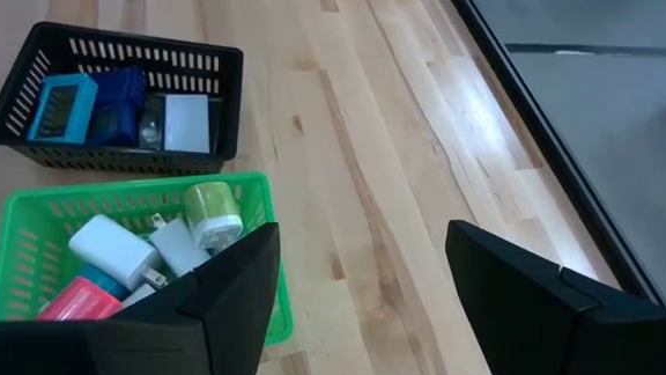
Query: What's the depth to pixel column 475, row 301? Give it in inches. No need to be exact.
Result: 4 in or so.
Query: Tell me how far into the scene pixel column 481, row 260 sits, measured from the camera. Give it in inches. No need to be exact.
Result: Roughly 3 in from the viewpoint.
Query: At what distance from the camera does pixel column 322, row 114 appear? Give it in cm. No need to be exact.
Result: I'd say 38 cm.
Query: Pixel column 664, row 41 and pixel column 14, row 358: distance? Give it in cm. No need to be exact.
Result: ~357 cm
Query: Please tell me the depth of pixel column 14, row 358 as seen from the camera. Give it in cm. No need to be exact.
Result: I'd estimate 4 cm.
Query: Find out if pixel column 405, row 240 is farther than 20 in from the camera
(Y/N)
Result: N
